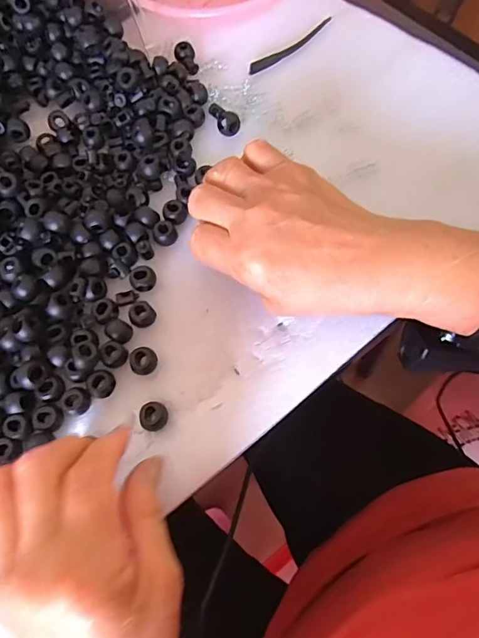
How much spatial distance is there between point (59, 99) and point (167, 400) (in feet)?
0.89

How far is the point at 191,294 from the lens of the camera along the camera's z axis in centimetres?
31.4

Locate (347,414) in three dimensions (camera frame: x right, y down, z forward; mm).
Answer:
(123, 108, 524)

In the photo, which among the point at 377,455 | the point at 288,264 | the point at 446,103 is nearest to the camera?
the point at 288,264

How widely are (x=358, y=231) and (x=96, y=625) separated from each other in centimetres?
21.8

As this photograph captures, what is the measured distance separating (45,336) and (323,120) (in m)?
0.26

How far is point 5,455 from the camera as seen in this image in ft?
0.92

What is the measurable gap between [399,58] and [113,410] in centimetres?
34.5

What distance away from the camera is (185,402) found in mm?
294

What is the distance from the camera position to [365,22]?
391mm

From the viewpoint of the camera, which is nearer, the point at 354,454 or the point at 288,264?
the point at 288,264

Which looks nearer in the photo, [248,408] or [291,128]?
[248,408]

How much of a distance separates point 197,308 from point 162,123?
0.16 meters

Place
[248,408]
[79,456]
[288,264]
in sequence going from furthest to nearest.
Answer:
[248,408] > [288,264] > [79,456]

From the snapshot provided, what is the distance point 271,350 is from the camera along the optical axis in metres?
0.30

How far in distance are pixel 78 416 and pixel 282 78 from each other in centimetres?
30.2

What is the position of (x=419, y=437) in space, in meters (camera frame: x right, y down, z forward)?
(0.192, 0.127, 0.494)

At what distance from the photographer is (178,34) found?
0.41m

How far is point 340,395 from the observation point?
0.53 metres

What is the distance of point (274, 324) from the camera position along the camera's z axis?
0.999 feet

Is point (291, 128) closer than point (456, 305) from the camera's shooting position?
No

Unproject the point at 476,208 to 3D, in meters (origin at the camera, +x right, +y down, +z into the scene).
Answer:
(0.160, -0.075, 0.312)

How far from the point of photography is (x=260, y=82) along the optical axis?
0.38 m
